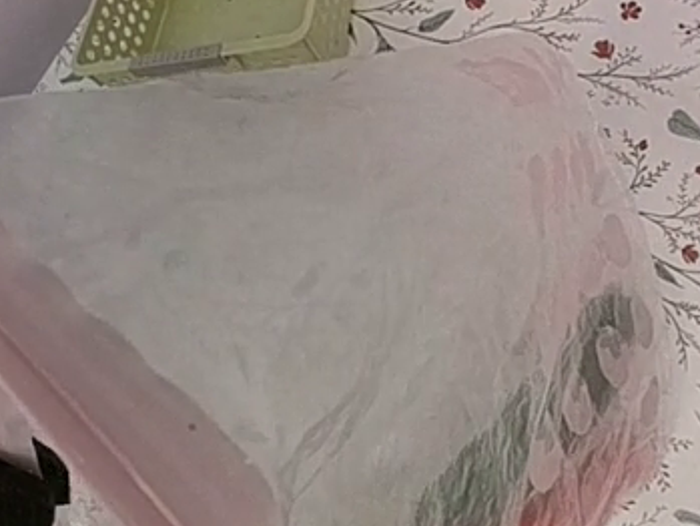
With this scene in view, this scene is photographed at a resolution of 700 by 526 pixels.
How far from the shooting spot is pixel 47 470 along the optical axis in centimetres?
15.0

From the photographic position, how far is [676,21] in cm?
42.6

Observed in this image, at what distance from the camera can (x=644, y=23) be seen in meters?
0.433

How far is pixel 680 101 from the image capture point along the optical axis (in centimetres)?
40.9

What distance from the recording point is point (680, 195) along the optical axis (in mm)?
392

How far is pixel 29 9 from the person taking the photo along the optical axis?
2.083 ft

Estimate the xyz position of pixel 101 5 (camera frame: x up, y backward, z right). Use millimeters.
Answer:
(217, -518, -205)

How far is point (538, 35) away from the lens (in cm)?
45.6

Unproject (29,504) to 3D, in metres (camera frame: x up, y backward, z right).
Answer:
(-0.061, -0.147, -0.077)

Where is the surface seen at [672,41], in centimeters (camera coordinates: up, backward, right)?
(14.7, -42.2, 22.8)

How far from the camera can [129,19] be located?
551 mm

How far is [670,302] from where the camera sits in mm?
376
